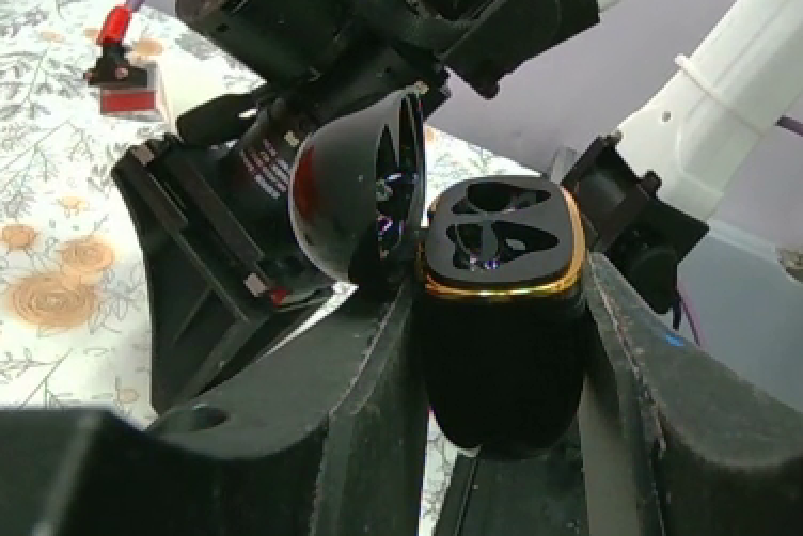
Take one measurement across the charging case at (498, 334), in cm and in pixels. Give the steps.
Physical size ≈ 4.2 cm
Edges: (494, 453), (505, 175)
Size in pixels = √((505 - 494)² + (453 - 175)²) = 278 px
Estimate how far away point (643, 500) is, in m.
0.061
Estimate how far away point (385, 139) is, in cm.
11.3
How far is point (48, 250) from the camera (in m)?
0.478
